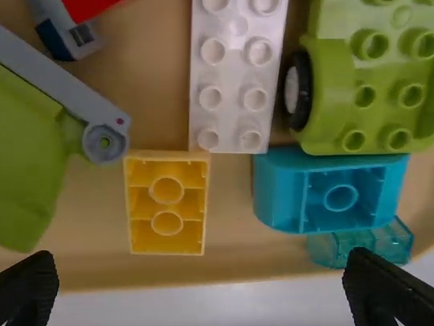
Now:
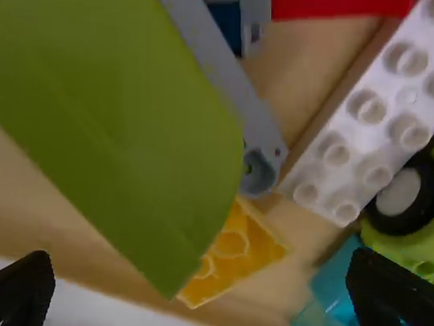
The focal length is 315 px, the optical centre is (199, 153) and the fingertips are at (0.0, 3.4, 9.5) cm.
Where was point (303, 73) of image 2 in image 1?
[157, 48]
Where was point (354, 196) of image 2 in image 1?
[250, 124]
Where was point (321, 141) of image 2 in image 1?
[195, 92]
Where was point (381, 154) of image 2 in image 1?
[248, 78]
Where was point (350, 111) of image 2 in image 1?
[199, 58]
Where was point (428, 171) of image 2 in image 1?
[298, 62]
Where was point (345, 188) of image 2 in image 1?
[239, 121]
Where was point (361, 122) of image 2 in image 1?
[211, 63]
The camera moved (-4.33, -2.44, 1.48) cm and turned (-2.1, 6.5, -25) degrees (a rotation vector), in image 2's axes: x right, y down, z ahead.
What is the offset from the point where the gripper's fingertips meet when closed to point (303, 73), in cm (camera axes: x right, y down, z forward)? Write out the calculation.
Same point in image 1: (157, 48)
Lens distortion: small
Without the rotation = (157, 48) rotated by (2.1, -6.5, 25) degrees = (173, 18)
Shift in x = 173 - 303 = -130 px
Pixels from centre = 173 - 199 = -26 px
Depth = (focal length * move right - pixels from centre * move ahead) / shift = (315 * (-4.33) - (-26) * 1.48) / (-130) = (-1363.95 - (-38.48)) / (-130) = -1325.47 / (-130) = 10.2 cm
Right of the camera = (x - centre x) * depth / focal length = (303 - 199) * 10.2 / 315 = 3.4 cm
Down from the camera = (y - centre y) * depth / focal length = (73 - 153) * 10.2 / 315 = -2.6 cm
Offset = (right, down, depth) - fingertips = (3.4, -2.6, 10.2) - (0.0, 3.4, 9.5) = (3.4, -6.0, 0.7) cm
Would the fingertips close on that exact spot? no
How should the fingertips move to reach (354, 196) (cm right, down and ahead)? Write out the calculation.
Same point in image 1: (250, 124)
Lens distortion: small
Without the rotation = (250, 124) rotated by (2.1, -6.5, 25) degrees = (225, 130)
Shift in x = 225 - 354 = -129 px
Pixels from centre = 225 - 199 = 26 px
Depth = (focal length * move right - pixels from centre * move ahead) / shift = (315 * (-4.33) - 26 * 1.48) / (-129) = (-1363.95 - 38.48) / (-129) = -1402.43 / (-129) = 10.9 cm
Right of the camera = (x - centre x) * depth / focal length = (354 - 199) * 10.9 / 315 = 5.4 cm
Down from the camera = (y - centre y) * depth / focal length = (196 - 153) * 10.9 / 315 = 1.5 cm
Offset = (right, down, depth) - fingertips = (5.4, 1.5, 10.9) - (0.0, 3.4, 9.5) = (5.4, -1.9, 1.4) cm
Would the fingertips close on that exact spot? no
